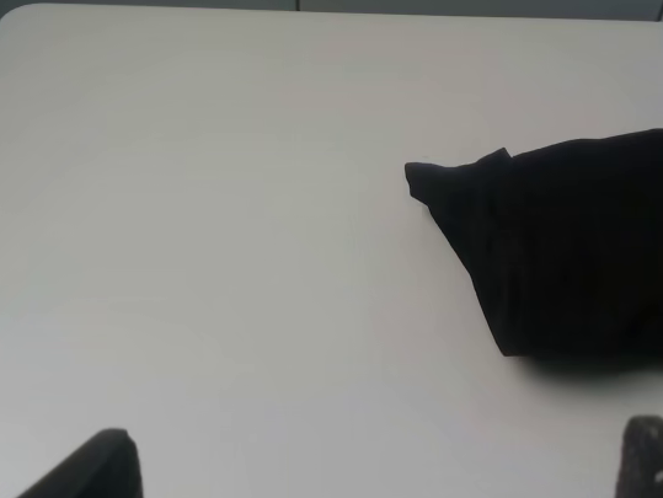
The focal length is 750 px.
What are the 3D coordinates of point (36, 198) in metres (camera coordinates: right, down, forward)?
(-0.203, -0.035, 0.524)

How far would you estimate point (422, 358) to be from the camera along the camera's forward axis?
0.449m

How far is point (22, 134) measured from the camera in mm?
565

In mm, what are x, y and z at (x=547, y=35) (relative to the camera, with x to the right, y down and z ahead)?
(193, -191, 673)

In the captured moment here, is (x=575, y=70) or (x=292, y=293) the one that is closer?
(x=292, y=293)

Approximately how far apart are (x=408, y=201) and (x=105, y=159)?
223 mm

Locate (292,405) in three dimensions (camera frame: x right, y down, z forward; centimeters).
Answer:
(-2.2, 8.9, 42.6)

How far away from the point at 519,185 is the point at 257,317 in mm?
188

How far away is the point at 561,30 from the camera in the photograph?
0.679 m

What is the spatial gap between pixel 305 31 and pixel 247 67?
7.2cm

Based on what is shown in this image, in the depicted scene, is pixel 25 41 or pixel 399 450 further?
pixel 25 41

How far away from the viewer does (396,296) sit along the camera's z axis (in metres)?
0.478

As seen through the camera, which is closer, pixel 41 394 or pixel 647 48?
pixel 41 394

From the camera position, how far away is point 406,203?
1.739ft

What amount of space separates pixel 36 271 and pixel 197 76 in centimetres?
22.0

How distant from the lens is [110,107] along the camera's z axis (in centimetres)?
58.8

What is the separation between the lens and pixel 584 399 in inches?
17.11

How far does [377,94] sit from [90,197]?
23.8cm

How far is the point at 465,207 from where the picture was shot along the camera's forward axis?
1.618 ft

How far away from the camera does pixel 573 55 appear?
2.136 feet

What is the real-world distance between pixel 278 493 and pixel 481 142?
311mm
